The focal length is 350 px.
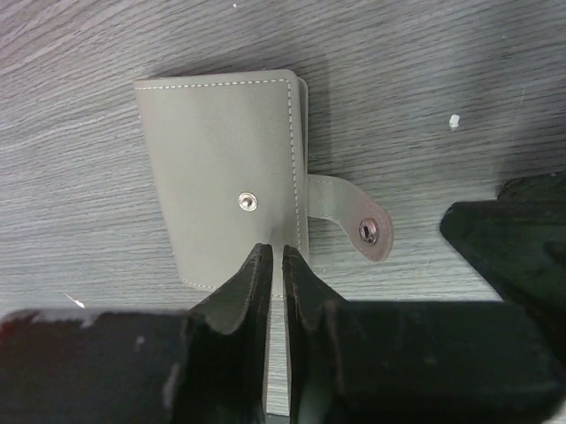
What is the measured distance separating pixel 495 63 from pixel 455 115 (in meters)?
0.020

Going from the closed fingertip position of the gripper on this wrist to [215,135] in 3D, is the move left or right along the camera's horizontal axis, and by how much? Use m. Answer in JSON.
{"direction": "left", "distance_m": 0.025}

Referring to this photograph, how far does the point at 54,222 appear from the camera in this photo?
22.9cm

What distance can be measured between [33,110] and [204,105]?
12.1 cm

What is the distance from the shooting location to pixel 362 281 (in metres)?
0.175

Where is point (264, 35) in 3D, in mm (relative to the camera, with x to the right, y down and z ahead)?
(-8, -71, 137)

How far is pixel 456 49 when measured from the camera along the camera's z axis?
0.120 m

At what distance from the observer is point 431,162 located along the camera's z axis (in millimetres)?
139

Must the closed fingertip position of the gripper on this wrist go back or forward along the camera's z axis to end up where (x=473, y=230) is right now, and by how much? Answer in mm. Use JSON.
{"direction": "back", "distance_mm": 44}

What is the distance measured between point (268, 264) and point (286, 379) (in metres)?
0.139

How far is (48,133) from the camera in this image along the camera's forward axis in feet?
0.639

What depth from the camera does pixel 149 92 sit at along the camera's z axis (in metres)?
0.142

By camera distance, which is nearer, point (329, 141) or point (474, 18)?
point (474, 18)

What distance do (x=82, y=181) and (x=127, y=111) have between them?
0.061 m

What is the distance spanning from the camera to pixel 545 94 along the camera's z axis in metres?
0.118

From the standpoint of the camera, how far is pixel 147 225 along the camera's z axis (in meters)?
0.204

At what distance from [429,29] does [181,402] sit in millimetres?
134

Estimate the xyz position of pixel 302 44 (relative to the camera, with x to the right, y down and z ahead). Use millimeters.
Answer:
(7, -66, 134)

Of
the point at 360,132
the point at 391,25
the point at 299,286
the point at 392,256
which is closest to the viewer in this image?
the point at 299,286

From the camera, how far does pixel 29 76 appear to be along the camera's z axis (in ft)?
0.593

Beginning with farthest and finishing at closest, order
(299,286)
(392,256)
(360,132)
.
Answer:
(392,256) > (360,132) > (299,286)

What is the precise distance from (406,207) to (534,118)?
55 millimetres

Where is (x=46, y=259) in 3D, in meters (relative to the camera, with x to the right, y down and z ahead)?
(-0.173, 0.033, 0.250)

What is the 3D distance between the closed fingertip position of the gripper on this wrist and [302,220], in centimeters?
1.9

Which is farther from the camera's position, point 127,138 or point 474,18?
point 127,138

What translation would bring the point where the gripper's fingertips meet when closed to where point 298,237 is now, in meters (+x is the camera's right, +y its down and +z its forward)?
(0.010, -0.008, 0.003)

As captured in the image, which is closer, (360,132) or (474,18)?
(474,18)
